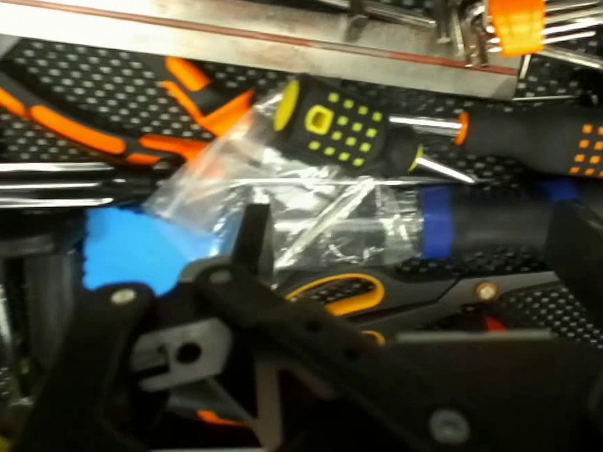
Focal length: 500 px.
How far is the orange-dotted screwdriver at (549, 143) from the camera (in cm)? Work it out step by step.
Real size ≈ 3.4 cm
Edge pixels: (546, 172), (553, 107)
Size in pixels = sqrt((553 - 546)^2 + (172 - 107)^2) = 65 px
Distance = focal length * real size / size in pixels = 500 * 3.4 / 65 = 26.2 cm
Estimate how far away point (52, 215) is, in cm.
25.9
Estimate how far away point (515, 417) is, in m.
0.075
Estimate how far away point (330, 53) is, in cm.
23.3
